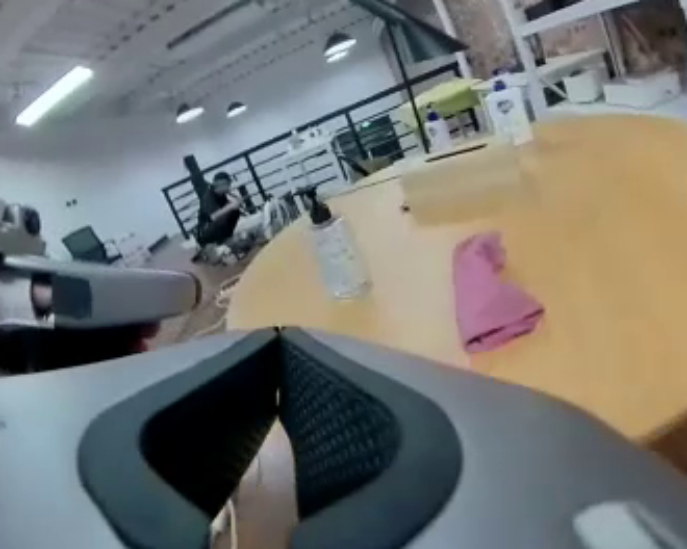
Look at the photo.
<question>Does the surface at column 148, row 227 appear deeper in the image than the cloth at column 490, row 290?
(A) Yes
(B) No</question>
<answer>A</answer>
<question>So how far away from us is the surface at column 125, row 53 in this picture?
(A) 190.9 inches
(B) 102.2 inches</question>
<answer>B</answer>
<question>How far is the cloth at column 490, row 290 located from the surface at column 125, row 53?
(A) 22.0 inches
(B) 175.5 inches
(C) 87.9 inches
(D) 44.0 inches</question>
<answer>B</answer>
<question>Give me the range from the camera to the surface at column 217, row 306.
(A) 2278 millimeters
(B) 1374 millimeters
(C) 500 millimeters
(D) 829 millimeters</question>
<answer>A</answer>
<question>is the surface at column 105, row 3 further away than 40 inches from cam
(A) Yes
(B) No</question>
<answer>A</answer>
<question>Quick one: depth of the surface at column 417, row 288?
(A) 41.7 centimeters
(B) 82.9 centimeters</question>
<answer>A</answer>
